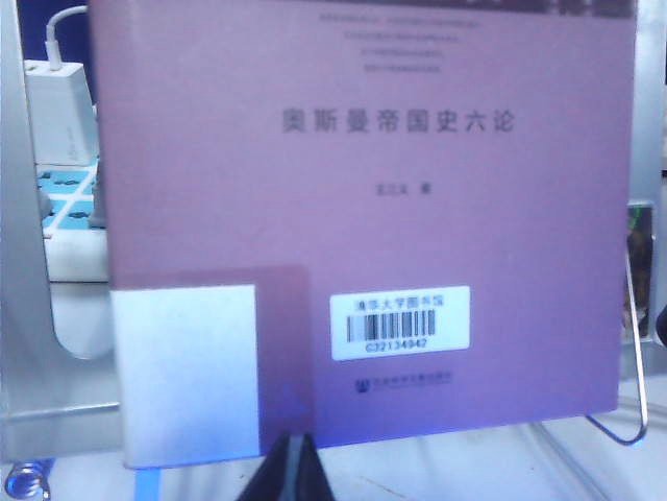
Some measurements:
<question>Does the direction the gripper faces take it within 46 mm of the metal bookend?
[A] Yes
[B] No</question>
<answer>[B]</answer>
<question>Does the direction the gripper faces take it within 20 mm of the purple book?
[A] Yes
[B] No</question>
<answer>[B]</answer>
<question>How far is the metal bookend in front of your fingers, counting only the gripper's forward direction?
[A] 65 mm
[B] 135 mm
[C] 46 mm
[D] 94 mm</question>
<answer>[A]</answer>
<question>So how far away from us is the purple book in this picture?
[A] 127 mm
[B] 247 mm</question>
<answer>[A]</answer>
